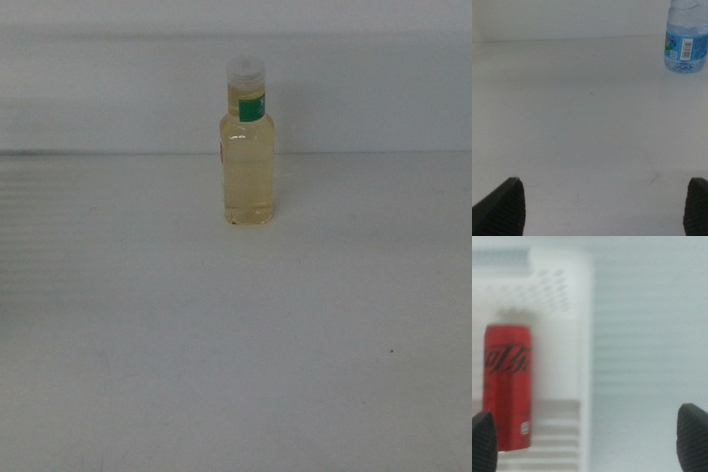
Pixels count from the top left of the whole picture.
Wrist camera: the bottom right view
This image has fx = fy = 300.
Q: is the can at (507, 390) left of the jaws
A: Yes
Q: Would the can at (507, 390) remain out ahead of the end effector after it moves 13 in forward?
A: No
